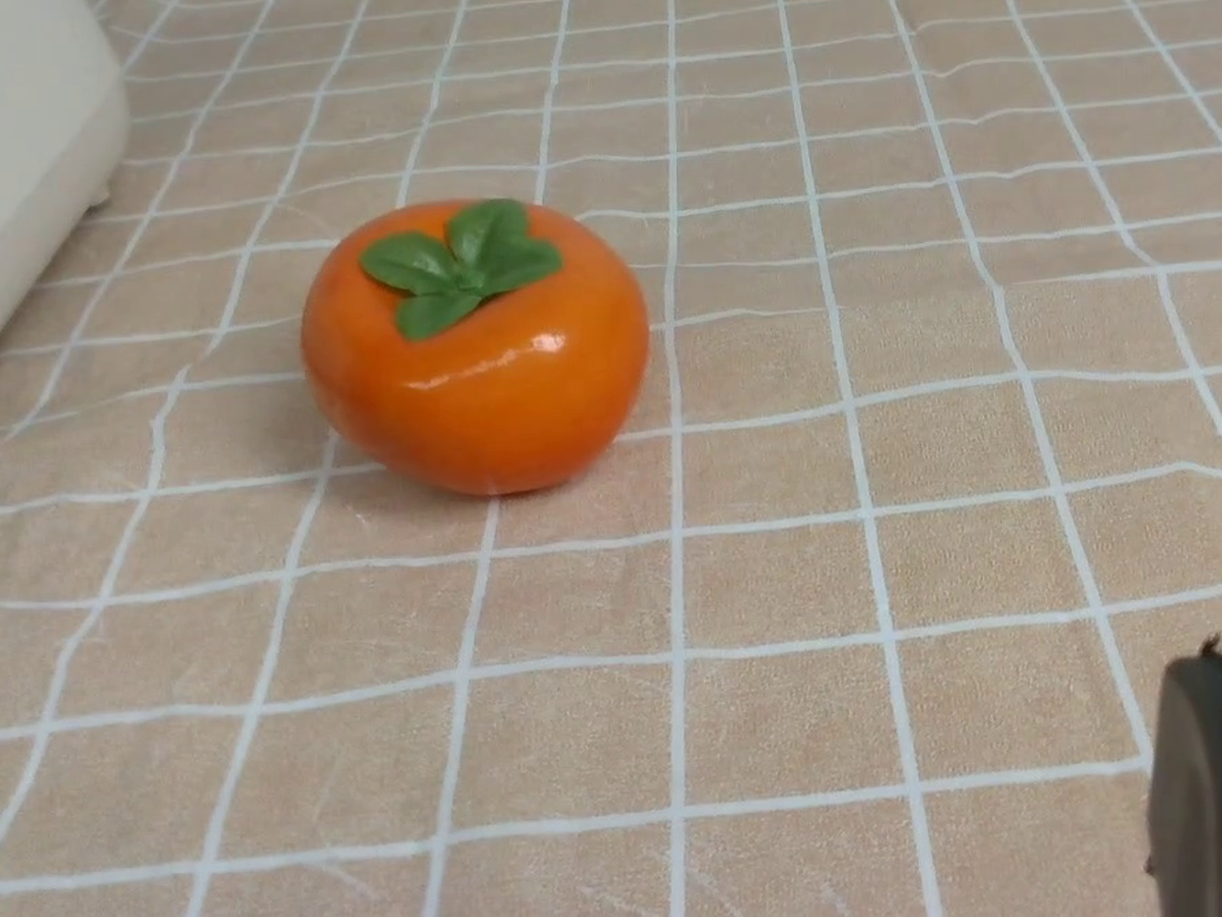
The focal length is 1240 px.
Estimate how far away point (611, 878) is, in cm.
24.3
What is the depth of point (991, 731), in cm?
26.0
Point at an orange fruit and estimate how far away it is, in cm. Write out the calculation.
Pixel: (476, 317)
Opposite edges: (301, 347), (648, 347)
Span in pixels = 648 − 301 = 347 px
Real span ≈ 8.4 cm
Distance from the camera = focal length × real span ÷ span in pixels = 1240 × 8.4 ÷ 347 = 30.0 cm
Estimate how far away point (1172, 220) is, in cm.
39.2
